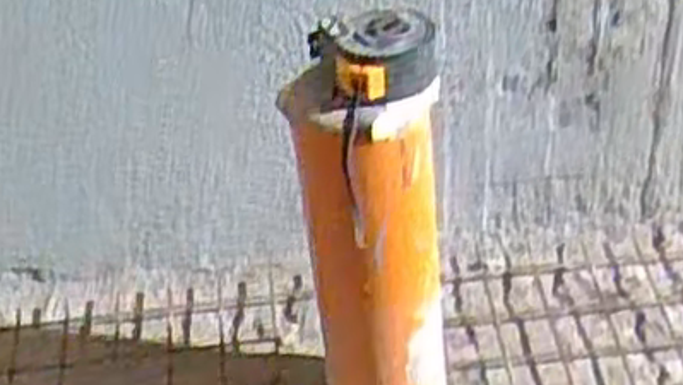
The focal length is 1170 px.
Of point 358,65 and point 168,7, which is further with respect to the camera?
point 168,7

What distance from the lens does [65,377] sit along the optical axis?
113.8cm

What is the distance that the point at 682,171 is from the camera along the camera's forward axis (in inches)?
47.50

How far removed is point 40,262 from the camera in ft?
3.939

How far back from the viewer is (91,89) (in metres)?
1.129

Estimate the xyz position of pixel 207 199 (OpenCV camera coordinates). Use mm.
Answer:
(-138, 7, 1204)

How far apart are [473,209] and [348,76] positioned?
0.425 metres

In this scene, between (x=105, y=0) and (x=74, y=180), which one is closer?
(x=105, y=0)

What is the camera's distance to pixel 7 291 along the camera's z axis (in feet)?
3.937

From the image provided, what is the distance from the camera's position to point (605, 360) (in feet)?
3.709

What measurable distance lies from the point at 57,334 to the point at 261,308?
212 mm

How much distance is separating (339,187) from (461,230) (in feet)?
1.303

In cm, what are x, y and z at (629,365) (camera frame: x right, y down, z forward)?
(26.8, 16.2, 112.5)

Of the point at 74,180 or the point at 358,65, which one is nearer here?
the point at 358,65

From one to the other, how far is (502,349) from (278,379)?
216mm

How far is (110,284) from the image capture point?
121.3 cm

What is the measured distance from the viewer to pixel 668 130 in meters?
1.178

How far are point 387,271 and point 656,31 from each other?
0.377m

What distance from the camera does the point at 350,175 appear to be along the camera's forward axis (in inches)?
33.19

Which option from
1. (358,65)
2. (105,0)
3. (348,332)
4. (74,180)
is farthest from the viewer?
(74,180)

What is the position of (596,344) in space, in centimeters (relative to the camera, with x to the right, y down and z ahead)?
(24.2, 14.5, 114.4)

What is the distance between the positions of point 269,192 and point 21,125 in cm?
26.0

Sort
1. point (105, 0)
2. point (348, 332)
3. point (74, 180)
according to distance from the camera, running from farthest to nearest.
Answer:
point (74, 180) > point (105, 0) > point (348, 332)
